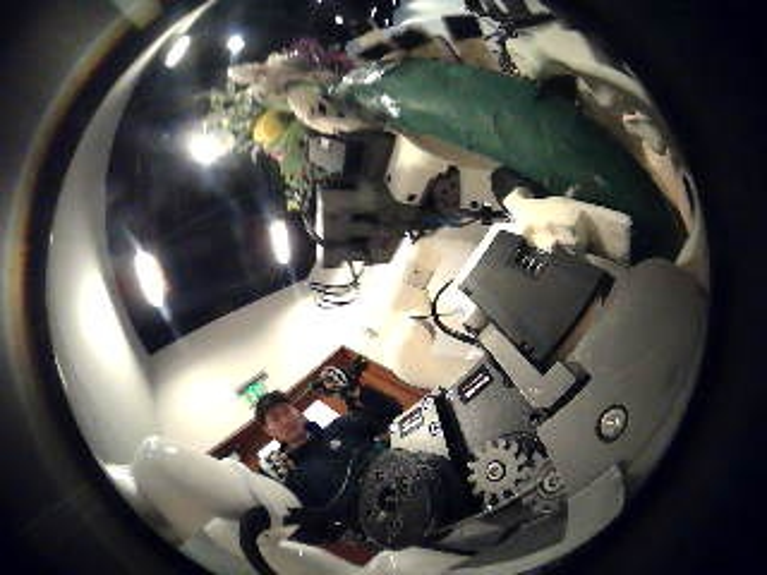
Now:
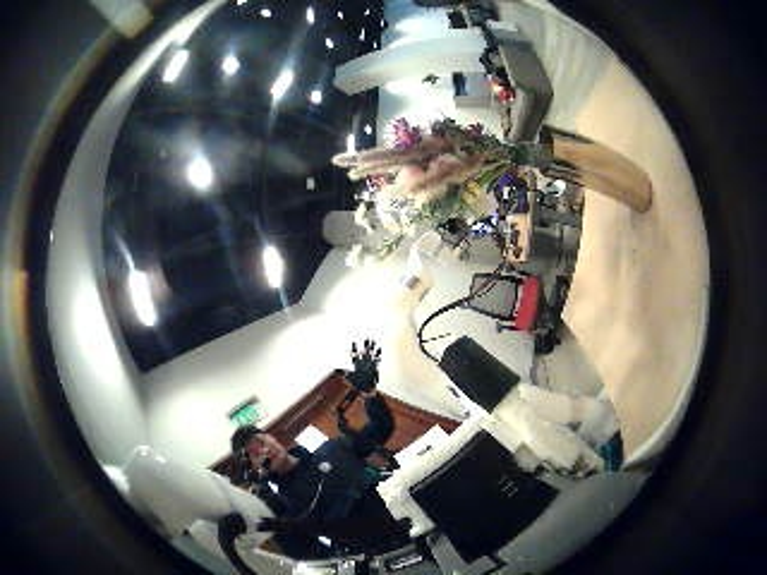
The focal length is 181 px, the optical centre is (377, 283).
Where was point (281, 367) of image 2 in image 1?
[289, 344]
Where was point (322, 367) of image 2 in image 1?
[328, 346]
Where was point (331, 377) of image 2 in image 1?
[336, 354]
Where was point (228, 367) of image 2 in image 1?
[236, 345]
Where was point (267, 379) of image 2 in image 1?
[275, 355]
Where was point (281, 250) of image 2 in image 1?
[287, 227]
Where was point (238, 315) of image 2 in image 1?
[245, 292]
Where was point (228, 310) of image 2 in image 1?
[235, 288]
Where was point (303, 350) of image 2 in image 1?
[310, 327]
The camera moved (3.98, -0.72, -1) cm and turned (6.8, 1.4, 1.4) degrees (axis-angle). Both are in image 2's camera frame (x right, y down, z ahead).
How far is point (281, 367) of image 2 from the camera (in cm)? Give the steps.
In image 1: (289, 344)
Lens distortion: too large to triangulate
Estimated depth ≈ 167.2 cm
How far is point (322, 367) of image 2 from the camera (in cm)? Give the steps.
In image 1: (328, 346)
Lens distortion: too large to triangulate
Estimated depth ≈ 175.0 cm
